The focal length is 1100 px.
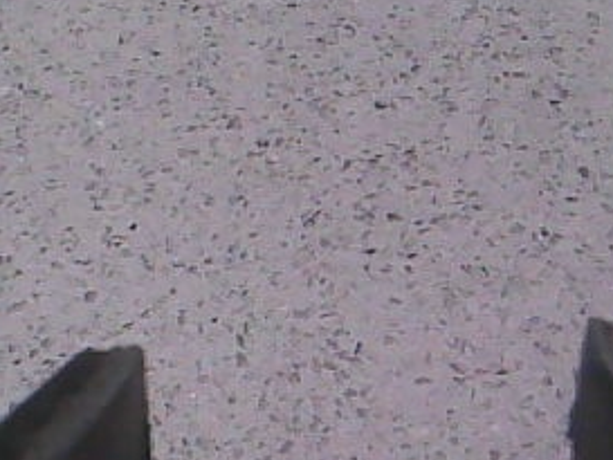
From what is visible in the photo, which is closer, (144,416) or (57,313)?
(144,416)

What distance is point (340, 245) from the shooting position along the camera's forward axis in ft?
0.827

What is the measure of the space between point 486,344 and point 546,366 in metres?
0.014

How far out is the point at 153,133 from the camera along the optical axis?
271 millimetres

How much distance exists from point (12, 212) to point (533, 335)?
0.400 ft

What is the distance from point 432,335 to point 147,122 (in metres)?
0.090

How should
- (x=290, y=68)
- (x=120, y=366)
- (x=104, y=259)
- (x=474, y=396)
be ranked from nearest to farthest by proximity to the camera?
1. (x=120, y=366)
2. (x=474, y=396)
3. (x=104, y=259)
4. (x=290, y=68)

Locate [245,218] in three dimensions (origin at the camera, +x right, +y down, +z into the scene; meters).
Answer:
(-0.014, -0.003, 0.257)

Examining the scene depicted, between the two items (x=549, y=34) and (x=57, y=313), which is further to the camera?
(x=549, y=34)

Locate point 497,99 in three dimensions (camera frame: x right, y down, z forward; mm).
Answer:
(48, -33, 275)

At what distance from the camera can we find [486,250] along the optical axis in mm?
251

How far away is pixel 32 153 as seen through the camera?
26.8 cm

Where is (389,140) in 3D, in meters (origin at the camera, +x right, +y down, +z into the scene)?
(0.020, -0.022, 0.269)

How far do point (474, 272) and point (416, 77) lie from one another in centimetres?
5.9

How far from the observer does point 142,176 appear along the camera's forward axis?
0.867ft

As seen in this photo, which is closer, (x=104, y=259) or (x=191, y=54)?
(x=104, y=259)

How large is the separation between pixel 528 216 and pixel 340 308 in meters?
0.050

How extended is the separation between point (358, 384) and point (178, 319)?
0.137 feet

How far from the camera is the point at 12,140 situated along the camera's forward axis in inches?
10.66

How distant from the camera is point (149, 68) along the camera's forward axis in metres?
0.283

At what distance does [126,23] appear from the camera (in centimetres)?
29.2

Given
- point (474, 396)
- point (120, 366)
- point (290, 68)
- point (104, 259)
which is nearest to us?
point (120, 366)

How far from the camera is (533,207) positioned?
10.11 inches
